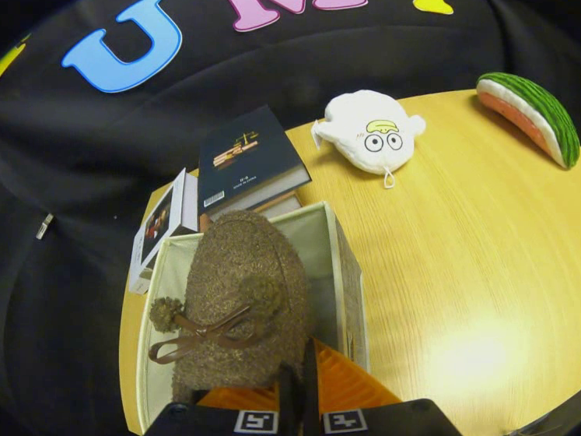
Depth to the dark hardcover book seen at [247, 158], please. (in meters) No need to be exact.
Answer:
It's about 0.39m away.
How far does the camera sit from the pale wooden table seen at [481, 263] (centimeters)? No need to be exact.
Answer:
Estimated at 27cm.
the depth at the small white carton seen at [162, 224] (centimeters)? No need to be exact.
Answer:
45cm, roughly.
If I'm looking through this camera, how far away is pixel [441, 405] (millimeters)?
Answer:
179mm, roughly.
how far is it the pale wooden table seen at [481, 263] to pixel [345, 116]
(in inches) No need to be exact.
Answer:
About 13in apart.
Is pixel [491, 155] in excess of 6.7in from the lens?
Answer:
Yes.
